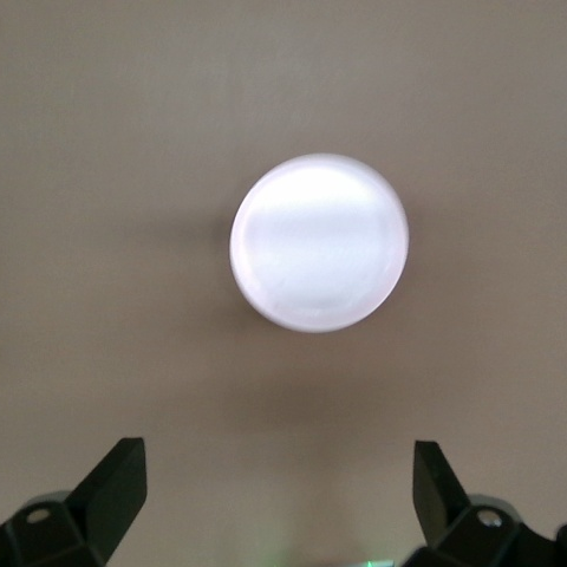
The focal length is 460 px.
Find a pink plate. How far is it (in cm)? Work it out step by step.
Pixel: (319, 242)
Endpoints: (279, 324), (360, 162)
Size in pixels = √((360 - 279)² + (324 - 162)²) = 181 px
Actual size ≈ 19.1 cm
Depth = focal length · actual size / size in pixels = 460 · 19.1 / 181 = 48.5 cm
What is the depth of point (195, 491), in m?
0.572
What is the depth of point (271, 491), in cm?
58.0
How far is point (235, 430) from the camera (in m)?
0.552
